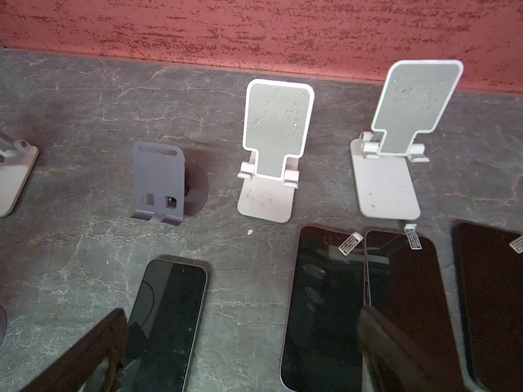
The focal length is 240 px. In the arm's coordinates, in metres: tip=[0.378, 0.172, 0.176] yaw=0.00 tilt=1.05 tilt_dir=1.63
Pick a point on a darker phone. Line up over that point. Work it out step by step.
Darker phone: at (321, 362)
Where the gripper would land: (255, 343)
Error right in the image ≈ 0.059 m
Error up in the image ≈ -0.013 m
Image right, in the arm's axes = (cos(yaw), sin(yaw)) = (cos(0.00), sin(0.00)) = (1.000, 0.000)
Image up, in the arm's axes = (-sin(yaw), cos(yaw)) = (0.000, 1.000)
Move = error right · image right + error up · image up = 0.059 · (1.000, 0.000) + (-0.013) · (0.000, 1.000) = (0.059, -0.013) m
New position = tip + move = (0.378, 0.172) + (0.059, -0.013) = (0.437, 0.159) m
Distance to move = √(0.059² + (-0.013)²) = 0.060 m
Already lined up (within 0.02 m)? 0.060 ≥ 0.02, so no
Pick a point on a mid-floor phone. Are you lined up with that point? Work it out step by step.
Mid-floor phone: at (164, 318)
Where the gripper would land: (255, 343)
Error right in the image ≈ -0.090 m
Error up in the image ≈ 0.019 m
Image right, in the arm's axes = (cos(yaw), sin(yaw)) = (cos(0.00), sin(0.00)) = (1.000, 0.000)
Image up, in the arm's axes = (-sin(yaw), cos(yaw)) = (0.000, 1.000)
Move = error right · image right + error up · image up = -0.090 · (1.000, 0.000) + 0.019 · (0.000, 1.000) = (-0.090, 0.019) m
New position = tip + move = (0.378, 0.172) + (-0.090, 0.019) = (0.288, 0.191) m
Distance to move = √((-0.090)² + 0.019²) = 0.092 m
Lined up (within 0.02 m)? 0.092 ≥ 0.02, so no
